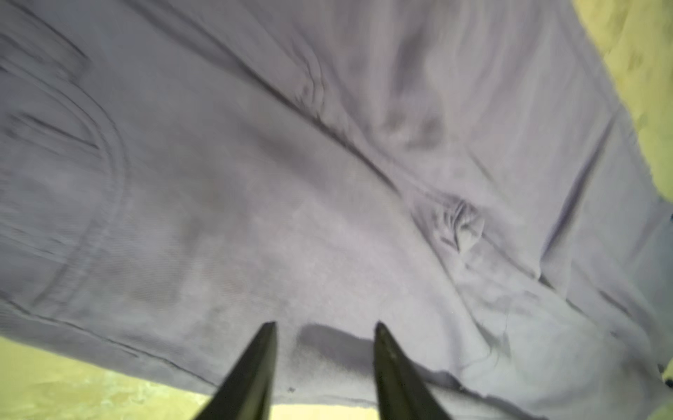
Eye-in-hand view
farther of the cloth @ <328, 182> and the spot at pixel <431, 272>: the spot at pixel <431, 272>
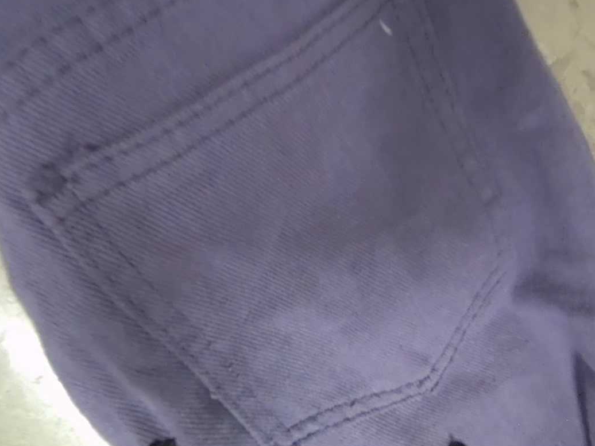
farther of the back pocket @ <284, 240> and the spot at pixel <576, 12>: the spot at pixel <576, 12>
